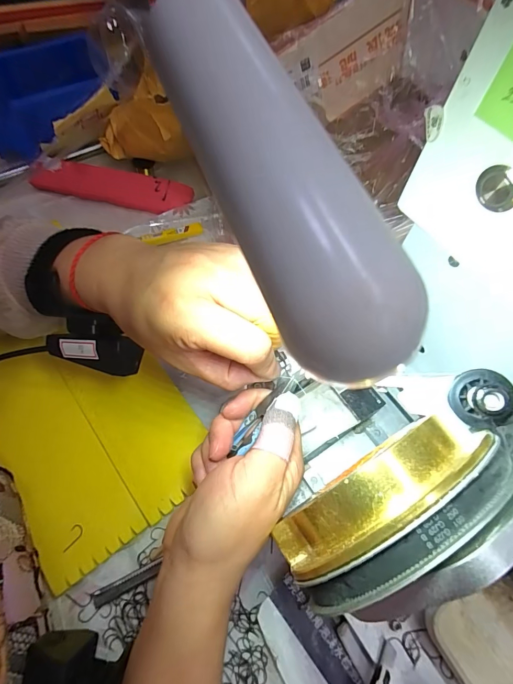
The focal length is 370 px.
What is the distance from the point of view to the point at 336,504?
0.159 metres

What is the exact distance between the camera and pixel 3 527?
0.252 metres

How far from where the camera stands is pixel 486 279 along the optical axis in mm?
249

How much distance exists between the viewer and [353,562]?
0.142 metres

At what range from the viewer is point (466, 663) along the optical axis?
252 millimetres

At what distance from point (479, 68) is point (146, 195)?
1.314ft

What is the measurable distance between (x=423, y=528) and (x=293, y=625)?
0.203m

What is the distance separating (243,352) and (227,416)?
0.228 feet

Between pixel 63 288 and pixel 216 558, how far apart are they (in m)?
0.185

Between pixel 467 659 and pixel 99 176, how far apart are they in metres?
0.589

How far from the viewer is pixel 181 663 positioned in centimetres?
18.3

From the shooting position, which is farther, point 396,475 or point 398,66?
point 398,66

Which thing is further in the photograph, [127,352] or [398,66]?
[398,66]

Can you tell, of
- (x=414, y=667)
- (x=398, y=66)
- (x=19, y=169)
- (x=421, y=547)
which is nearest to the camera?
(x=421, y=547)

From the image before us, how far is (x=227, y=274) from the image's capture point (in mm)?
184

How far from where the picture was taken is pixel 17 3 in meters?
0.588

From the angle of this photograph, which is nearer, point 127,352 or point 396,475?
point 396,475

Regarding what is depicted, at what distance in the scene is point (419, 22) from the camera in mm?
316

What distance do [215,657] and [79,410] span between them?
22.9cm

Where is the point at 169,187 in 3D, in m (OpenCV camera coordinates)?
(-0.110, -0.194, 0.469)

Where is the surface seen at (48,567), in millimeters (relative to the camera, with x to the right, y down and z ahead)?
(-160, 173, 285)

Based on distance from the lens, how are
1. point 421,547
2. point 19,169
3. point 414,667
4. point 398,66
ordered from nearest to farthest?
point 421,547
point 414,667
point 398,66
point 19,169

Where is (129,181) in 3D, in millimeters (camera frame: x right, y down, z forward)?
(-160, -202, 469)
